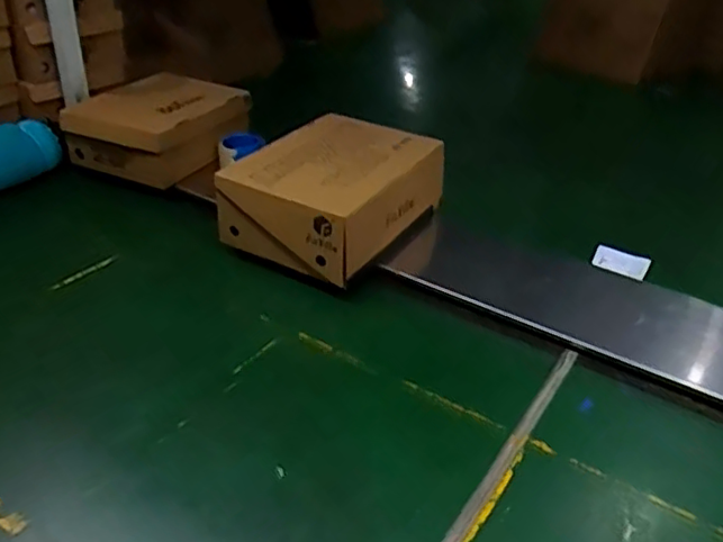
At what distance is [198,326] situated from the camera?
1076mm

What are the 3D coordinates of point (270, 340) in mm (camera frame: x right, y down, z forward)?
(-138, 105, 1028)

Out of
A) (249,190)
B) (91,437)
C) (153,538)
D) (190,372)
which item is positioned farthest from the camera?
(249,190)

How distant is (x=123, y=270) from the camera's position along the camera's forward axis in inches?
44.83

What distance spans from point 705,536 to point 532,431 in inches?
8.84

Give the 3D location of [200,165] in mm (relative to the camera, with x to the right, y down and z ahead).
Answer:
(-328, -215, 1383)

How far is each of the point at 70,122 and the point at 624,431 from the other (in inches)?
44.54

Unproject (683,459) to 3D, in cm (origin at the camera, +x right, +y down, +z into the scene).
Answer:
(41.2, 24.1, 85.9)

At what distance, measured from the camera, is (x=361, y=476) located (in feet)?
2.657

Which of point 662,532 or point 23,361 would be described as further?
point 23,361

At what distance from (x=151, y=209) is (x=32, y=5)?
0.466m

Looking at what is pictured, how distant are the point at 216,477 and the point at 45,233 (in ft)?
1.941

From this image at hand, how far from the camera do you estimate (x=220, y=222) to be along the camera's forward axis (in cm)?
116.8

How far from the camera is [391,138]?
1259 mm

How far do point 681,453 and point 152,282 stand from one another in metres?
0.846

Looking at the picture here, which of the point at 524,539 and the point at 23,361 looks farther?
the point at 23,361

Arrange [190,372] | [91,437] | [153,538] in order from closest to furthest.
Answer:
1. [153,538]
2. [91,437]
3. [190,372]

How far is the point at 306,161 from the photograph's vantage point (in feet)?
3.795

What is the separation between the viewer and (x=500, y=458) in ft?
2.756

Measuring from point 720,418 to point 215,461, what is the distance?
687 millimetres

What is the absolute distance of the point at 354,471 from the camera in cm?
81.4

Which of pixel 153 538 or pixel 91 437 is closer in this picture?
pixel 153 538

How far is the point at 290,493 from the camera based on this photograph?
0.782 m
